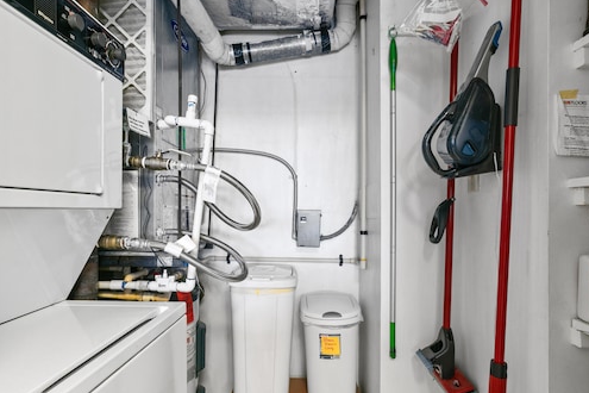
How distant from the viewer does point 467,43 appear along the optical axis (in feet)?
4.55

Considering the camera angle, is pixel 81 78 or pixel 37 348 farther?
pixel 81 78

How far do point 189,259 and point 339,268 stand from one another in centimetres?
112

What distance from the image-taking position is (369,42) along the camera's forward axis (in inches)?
73.2

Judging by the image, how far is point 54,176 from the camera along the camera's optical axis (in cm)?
75

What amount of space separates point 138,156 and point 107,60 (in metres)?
0.41

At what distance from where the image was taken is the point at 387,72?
1.52 meters

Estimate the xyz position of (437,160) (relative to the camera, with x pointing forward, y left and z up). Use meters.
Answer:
(1.23, -0.52, 0.13)

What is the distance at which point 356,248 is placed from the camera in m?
2.05

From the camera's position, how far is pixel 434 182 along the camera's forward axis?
1503 mm

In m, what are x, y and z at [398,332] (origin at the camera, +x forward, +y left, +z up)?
(1.47, -0.46, -0.61)

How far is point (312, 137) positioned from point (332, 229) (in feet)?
1.92

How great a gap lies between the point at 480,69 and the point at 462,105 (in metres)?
0.15

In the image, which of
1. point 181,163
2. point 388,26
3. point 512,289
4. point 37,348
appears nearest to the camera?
point 37,348

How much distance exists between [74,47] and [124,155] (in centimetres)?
43

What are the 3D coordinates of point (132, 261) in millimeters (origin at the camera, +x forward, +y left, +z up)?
(1381, 697, -280)

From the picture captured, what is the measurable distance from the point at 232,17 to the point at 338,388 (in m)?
2.07

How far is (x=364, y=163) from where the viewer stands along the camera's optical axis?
1955 millimetres

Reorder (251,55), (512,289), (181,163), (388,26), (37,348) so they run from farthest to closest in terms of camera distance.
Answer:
(251,55) > (388,26) > (181,163) > (512,289) > (37,348)

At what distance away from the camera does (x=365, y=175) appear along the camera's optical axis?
1944 mm

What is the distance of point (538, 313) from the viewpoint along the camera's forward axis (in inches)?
36.1

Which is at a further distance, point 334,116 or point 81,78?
point 334,116

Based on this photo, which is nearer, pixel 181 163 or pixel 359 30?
pixel 181 163
